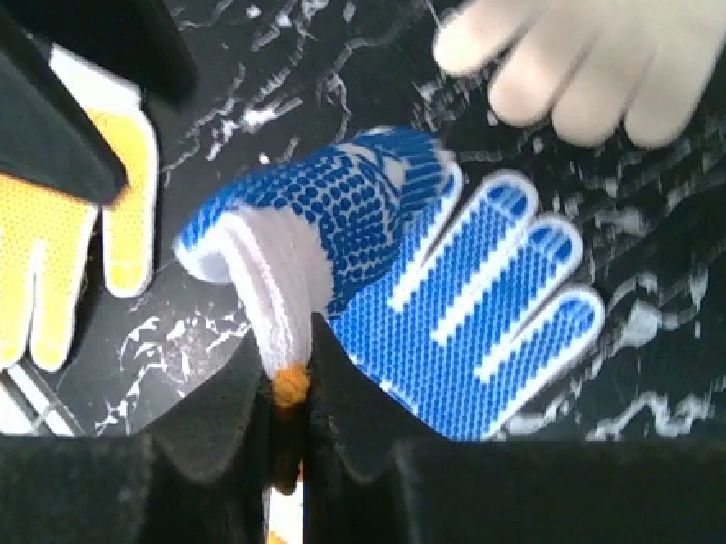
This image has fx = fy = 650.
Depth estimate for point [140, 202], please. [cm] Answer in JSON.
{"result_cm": 37.1}
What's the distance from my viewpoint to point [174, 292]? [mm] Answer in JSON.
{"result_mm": 370}
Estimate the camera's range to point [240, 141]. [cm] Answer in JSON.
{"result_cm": 36.7}
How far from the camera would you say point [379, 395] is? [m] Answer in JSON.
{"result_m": 0.095}
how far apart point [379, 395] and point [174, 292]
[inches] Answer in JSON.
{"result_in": 11.7}
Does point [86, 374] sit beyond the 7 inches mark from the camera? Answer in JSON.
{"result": true}
